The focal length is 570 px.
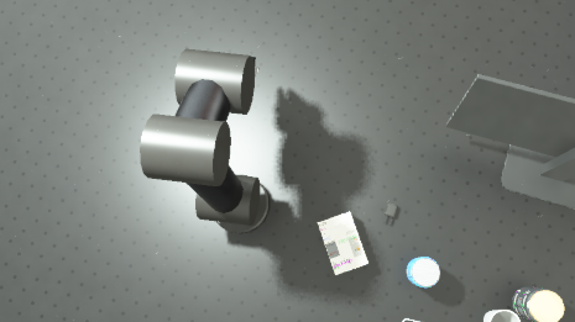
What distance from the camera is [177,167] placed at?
0.887 meters

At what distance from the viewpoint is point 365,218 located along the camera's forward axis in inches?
52.77

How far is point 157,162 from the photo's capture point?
88.9 cm

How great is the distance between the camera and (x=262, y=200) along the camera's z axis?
4.407ft

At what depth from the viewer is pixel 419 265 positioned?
1.198 meters

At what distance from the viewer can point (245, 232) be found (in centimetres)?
134.8

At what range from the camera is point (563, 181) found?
4.229 ft

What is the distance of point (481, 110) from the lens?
106.6 cm

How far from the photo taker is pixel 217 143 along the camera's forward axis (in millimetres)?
885
